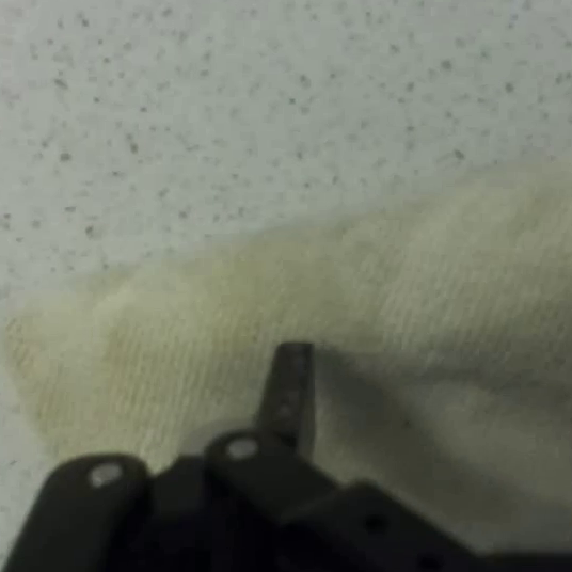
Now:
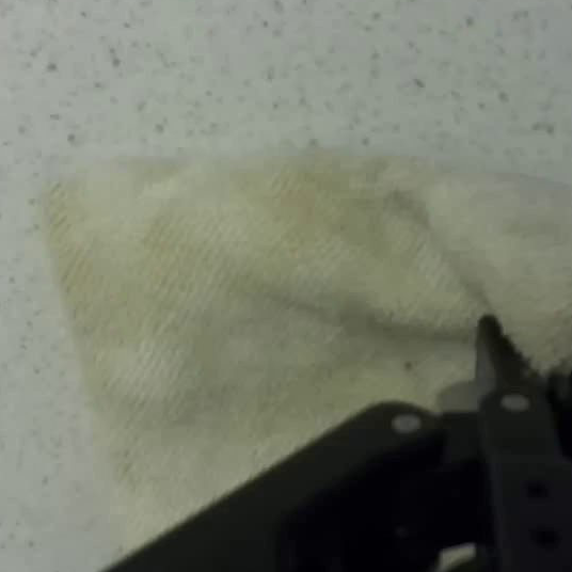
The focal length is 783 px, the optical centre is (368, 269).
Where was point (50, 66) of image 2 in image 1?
[63, 156]
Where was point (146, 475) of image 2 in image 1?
out of view
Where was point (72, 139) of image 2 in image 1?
[89, 231]
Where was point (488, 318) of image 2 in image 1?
moved
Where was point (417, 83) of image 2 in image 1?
[457, 153]
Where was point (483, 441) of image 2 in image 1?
on the gripper
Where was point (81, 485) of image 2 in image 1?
out of view
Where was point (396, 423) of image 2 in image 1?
on the gripper
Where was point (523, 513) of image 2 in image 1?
on the gripper
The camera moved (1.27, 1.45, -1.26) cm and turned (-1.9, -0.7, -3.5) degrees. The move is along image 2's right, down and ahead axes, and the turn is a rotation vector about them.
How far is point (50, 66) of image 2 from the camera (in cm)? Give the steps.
Same point in image 1: (63, 156)
Lens distortion: small
With the camera's turn undone = (63, 156) rotated by (1.9, 0.7, 3.5) degrees = (81, 112)
Shift in y = 112 - 66 = 46 px
Pixels from centre = 112 - 269 = -157 px
Depth = (focal length * move down - pixels from centre * move ahead) / shift = (783 * 1.45 - (-157) * (-1.26)) / 46 = (1135.35 - 197.82) / 46 = 937.53 / 46 = 20.4 cm
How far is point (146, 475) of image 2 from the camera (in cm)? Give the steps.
Same point in image 1: out of view, so can't triangulate
Depth ~ 21.8 cm
